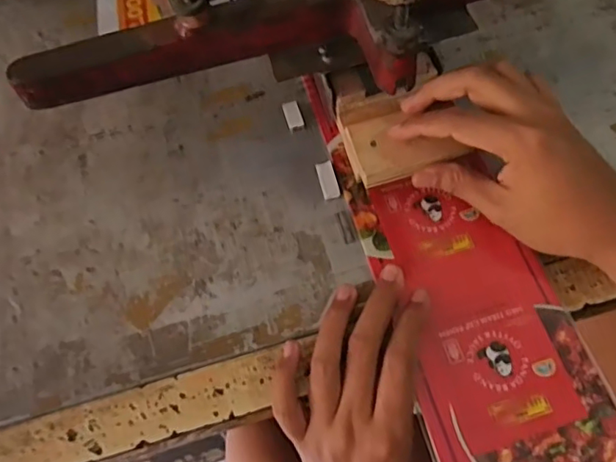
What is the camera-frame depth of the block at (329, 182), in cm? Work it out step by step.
Edges: (322, 162), (333, 199)
Real size across the line of sight: about 2.8 cm
Size in the image = sqrt((333 - 322)^2 + (199 - 162)^2) = 39 px
Focal length: about 550 px
Depth = focal length * real size / size in the image = 550 * 2.8 / 39 = 39.5 cm
